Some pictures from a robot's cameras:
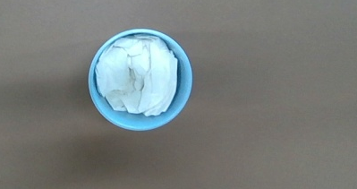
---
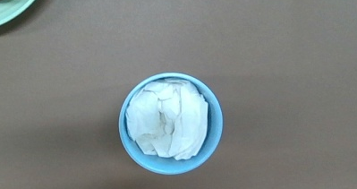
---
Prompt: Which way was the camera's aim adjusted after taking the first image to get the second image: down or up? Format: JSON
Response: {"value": "up"}

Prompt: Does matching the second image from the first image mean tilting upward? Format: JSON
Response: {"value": "yes"}

